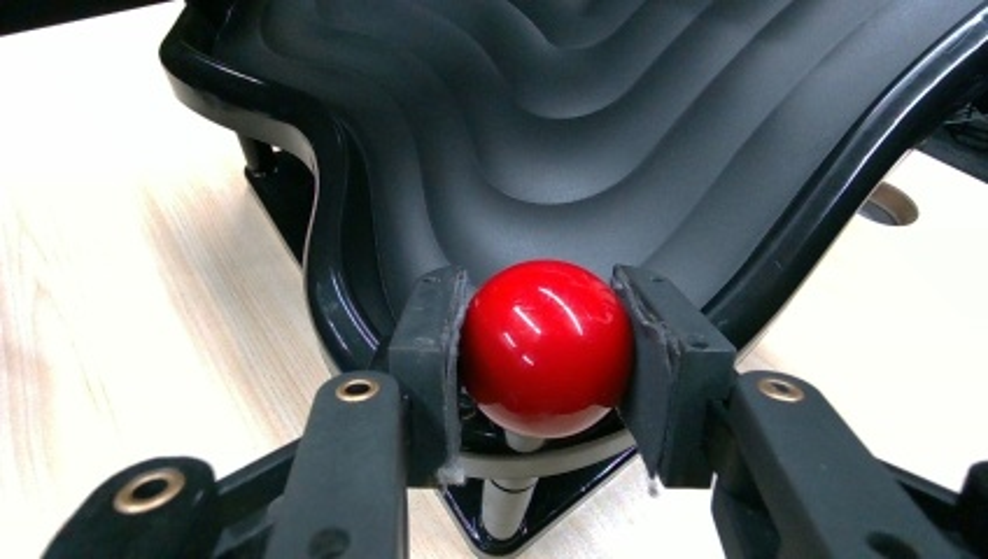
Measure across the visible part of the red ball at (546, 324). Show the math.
True span ≈ 3.0 cm
Edges: (546, 262), (546, 436)
Span in the image = 436 - 262 = 174 px
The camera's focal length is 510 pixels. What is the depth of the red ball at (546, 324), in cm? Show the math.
Depth = focal length * true span / span in the image = 510 * 3.0 / 174 = 8.8 cm
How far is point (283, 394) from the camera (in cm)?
23.3
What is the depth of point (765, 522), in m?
0.06
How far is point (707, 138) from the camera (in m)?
0.15
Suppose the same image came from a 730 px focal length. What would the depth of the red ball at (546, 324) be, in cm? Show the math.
Depth = focal length * true span / span in the image = 730 * 3.0 / 174 = 12.6 cm
